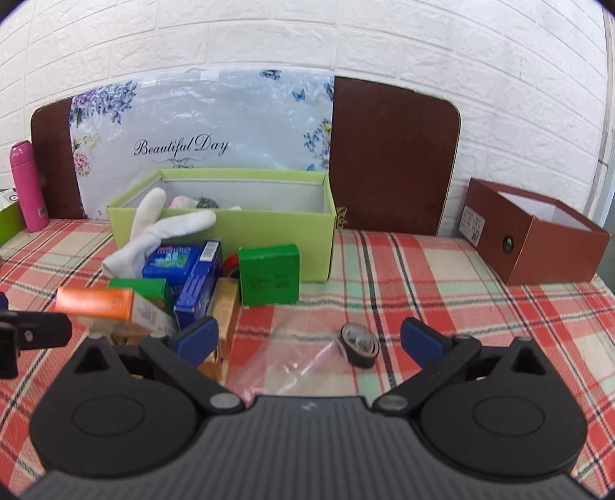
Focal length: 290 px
[request] Quick check: is the green square box seen at <268, 271> less than 4 cm wide? Yes or no?
[reply] No
[request] With respect to the green square box seen at <268, 271>, what is the relative position of the blue box seen at <191, 306> along the camera's left/right, up/down and forward/back axes? Measure in cm.
[reply] left by 5.4, down by 2.3, back by 6.8
